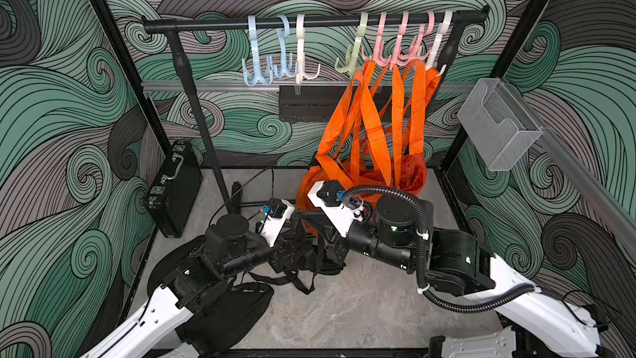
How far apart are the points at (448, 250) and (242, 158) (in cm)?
98.9
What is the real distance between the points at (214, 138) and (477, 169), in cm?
103.9
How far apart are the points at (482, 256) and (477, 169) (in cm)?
80.6
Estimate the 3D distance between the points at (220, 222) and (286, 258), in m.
0.159
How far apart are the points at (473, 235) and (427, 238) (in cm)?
91.7
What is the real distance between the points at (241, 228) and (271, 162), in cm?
80.0
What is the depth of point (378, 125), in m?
0.659
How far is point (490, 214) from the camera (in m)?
0.998
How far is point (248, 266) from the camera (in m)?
0.544
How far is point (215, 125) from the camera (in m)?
1.128
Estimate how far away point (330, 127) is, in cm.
69.3
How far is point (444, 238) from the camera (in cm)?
40.5
